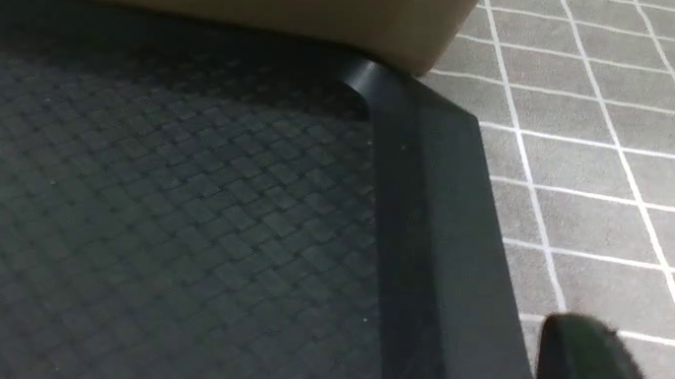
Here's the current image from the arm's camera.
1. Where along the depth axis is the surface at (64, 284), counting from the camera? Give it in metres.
Roughly 0.277 m.
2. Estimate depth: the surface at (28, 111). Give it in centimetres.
Roughly 33.4 cm.
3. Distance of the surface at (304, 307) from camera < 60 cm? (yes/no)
Yes.
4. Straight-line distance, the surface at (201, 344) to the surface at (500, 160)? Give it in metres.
Roughly 0.162 m.
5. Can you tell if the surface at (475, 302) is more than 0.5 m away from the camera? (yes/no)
No.
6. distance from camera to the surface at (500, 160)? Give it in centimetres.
Roughly 37.4 cm.
